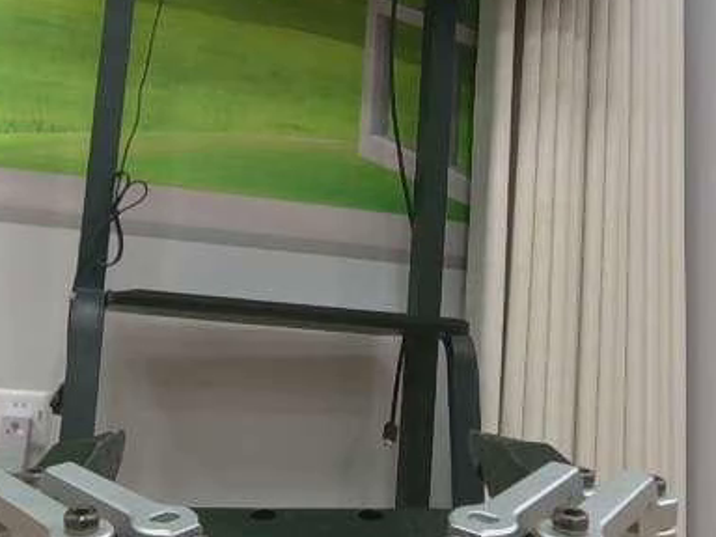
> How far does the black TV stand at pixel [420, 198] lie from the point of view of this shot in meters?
About 1.182 m
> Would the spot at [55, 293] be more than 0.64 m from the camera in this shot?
Yep
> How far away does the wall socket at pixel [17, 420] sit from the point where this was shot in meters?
About 1.021 m
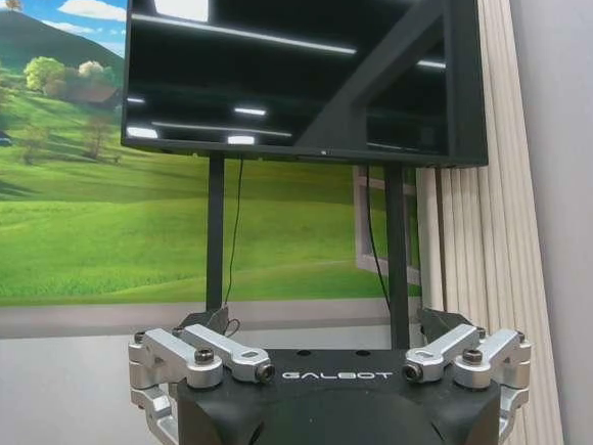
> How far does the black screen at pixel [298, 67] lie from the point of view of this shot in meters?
About 1.008 m
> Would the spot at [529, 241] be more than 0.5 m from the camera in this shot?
Yep
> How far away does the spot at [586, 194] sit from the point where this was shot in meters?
About 1.066 m
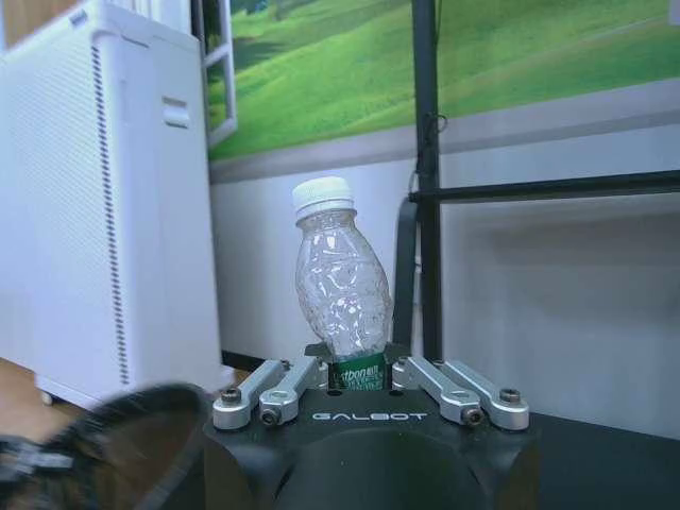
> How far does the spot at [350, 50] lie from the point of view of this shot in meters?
About 1.130 m
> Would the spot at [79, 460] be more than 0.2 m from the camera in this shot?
Yep
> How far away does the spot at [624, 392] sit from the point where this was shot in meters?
About 0.845 m
